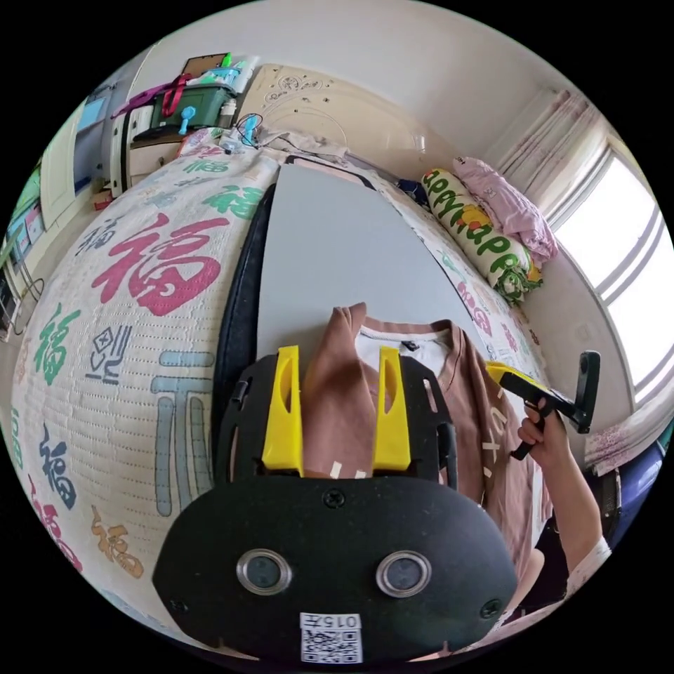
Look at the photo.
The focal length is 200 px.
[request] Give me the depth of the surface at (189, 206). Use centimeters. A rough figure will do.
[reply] Approximately 30 cm
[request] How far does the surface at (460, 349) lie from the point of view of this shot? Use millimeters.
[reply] Approximately 335 mm
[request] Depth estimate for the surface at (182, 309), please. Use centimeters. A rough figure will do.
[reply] Approximately 20 cm
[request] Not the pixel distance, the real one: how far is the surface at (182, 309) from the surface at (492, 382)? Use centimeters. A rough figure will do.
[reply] Approximately 53 cm
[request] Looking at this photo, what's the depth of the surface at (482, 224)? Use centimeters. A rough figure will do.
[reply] Approximately 90 cm
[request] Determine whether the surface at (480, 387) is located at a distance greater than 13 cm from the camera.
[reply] Yes
